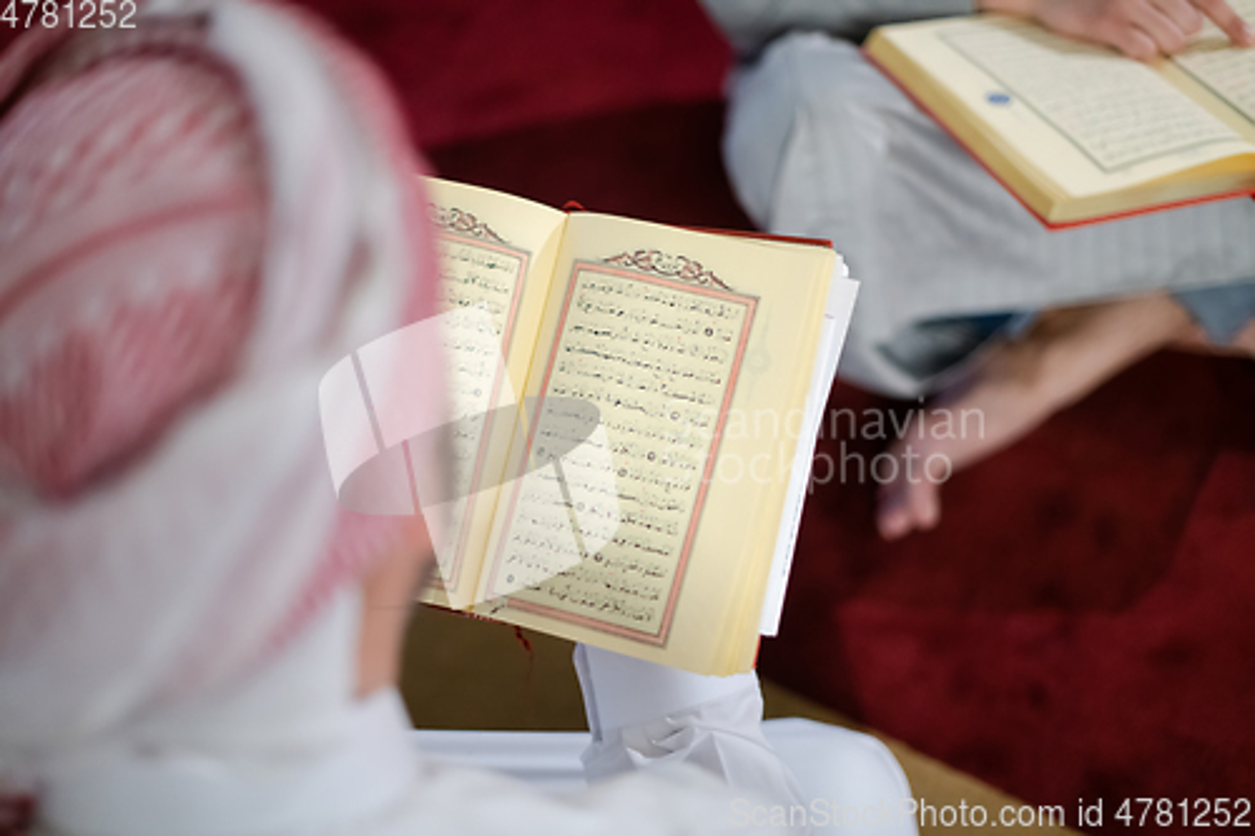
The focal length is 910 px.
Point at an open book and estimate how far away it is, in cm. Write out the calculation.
Pixel: (631, 425)
Endpoints: (596, 214), (661, 661)
Span in the image = √((661 − 596)² + (661 − 214)²) = 452 px
Real span ≈ 20.0 cm
Depth = focal length × real span ÷ span in the image = 910 × 20.0 ÷ 452 = 40.3 cm
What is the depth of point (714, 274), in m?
0.403
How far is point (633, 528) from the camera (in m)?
0.403
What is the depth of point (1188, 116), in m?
0.461
